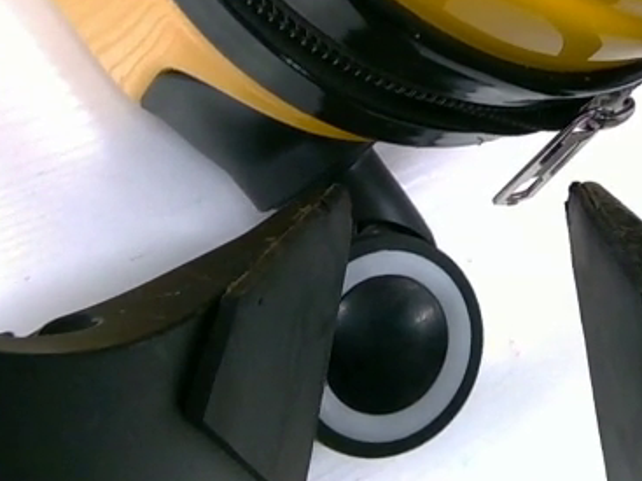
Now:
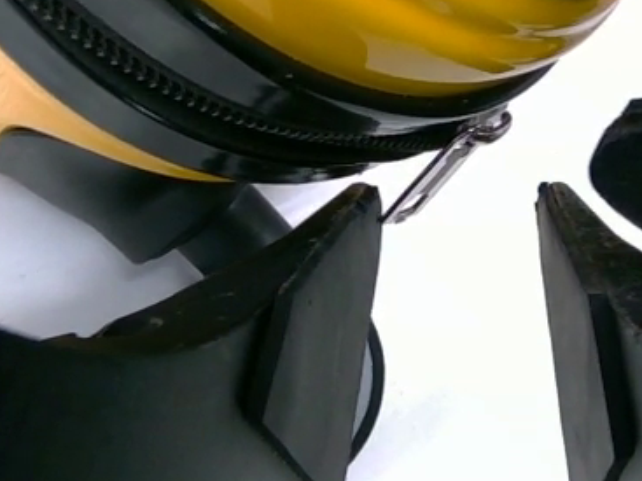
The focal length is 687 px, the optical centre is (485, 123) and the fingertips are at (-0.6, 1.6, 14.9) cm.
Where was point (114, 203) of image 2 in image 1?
[248, 152]
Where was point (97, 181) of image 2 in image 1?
[236, 128]
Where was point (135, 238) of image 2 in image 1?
[262, 187]
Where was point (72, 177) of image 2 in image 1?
[214, 123]
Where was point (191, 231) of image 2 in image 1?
[313, 186]
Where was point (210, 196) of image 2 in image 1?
[336, 154]
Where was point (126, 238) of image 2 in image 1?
[255, 187]
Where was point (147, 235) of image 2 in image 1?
[273, 185]
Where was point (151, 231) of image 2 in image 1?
[277, 182]
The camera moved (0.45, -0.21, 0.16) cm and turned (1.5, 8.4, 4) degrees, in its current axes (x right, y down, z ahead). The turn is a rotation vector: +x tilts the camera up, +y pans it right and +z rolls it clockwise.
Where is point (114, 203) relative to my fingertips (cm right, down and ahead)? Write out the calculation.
In image 1: (248, 152)
Lens distortion: too large to triangulate
Depth by eye ~ 15.8 cm
Right of the camera = (x - centre x) * depth / focal length = (114 - 485) * 15.8 / 687 = -8.5 cm
Down from the camera = (y - centre y) * depth / focal length = (203 - 123) * 15.8 / 687 = 1.8 cm
Offset = (right, down, depth) - fingertips = (-8.5, 1.8, 15.8) - (-0.6, 1.6, 14.9) = (-7.9, 0.2, 0.9) cm
Between the fingers? no
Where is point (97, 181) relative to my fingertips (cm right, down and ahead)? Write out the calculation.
In image 1: (236, 128)
Lens distortion: small, but the parallax is too slight for a reliable depth
Depth by eye ~ 15.4 cm
Right of the camera = (x - centre x) * depth / focal length = (97 - 485) * 15.4 / 687 = -8.7 cm
Down from the camera = (y - centre y) * depth / focal length = (181 - 123) * 15.4 / 687 = 1.3 cm
Offset = (right, down, depth) - fingertips = (-8.7, 1.3, 15.4) - (-0.6, 1.6, 14.9) = (-8.1, -0.3, 0.5) cm
Between the fingers? no
